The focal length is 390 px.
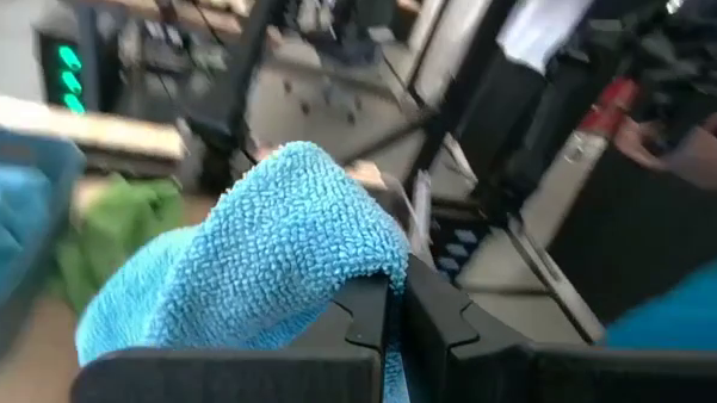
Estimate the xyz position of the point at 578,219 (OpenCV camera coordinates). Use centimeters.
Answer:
(122.2, 10.3, 214.4)

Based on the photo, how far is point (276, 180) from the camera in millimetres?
97

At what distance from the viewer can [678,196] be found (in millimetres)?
1667

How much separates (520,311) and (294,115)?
2061 millimetres

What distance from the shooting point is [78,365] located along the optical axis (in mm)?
391

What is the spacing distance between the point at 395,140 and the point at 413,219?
0.147 m

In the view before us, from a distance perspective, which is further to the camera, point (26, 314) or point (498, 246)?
point (498, 246)

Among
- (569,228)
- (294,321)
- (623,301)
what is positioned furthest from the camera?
(569,228)

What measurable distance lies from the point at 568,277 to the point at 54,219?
7.764ft

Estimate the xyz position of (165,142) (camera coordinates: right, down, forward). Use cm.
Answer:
(-36.1, -11.0, 71.9)

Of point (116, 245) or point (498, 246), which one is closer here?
point (116, 245)

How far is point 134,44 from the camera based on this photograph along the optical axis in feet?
7.078

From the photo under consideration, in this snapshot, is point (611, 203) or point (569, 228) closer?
point (611, 203)

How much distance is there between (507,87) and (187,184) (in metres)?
2.522

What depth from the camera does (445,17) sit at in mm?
3629

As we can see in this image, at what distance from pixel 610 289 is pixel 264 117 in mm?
2374

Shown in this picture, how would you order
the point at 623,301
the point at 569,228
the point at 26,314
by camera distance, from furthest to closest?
the point at 569,228
the point at 623,301
the point at 26,314

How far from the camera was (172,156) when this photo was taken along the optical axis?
683 mm

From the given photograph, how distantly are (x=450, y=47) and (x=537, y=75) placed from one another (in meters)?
1.511

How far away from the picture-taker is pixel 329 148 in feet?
8.985

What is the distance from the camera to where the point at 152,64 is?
2.355m

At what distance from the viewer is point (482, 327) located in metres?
0.065

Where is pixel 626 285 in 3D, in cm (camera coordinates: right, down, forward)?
(129.8, 40.7, 185.2)
